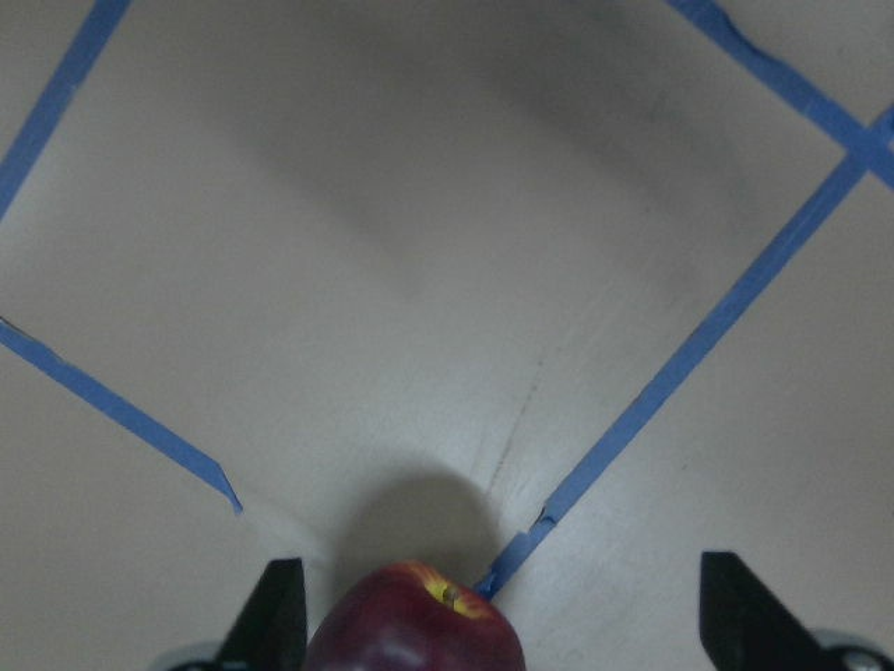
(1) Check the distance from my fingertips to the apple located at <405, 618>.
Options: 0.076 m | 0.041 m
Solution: 0.076 m
